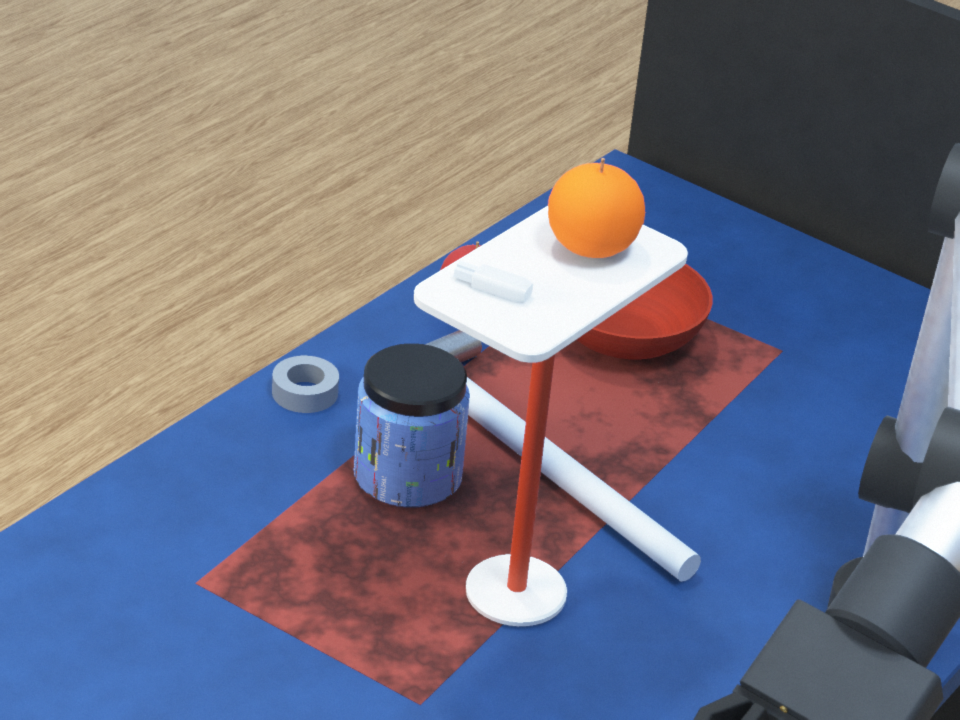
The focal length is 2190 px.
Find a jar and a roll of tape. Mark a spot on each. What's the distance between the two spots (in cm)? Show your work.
Jar: at (411, 425), depth ≈ 169.4 cm
Roll of tape: at (305, 394), depth ≈ 183.0 cm
Difference in the image plane ≈ 9.5 cm
Depth difference = 183.0 - 169.4 = 13.6 cm
Distance = √(difference in the image plane² + depth difference²) = √(9.5² + 13.6²) = 16.6 cm
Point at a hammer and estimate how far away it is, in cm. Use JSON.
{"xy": [573, 473], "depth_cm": 176.4}
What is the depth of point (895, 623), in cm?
123.3
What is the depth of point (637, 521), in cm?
172.0
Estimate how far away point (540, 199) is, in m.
2.152
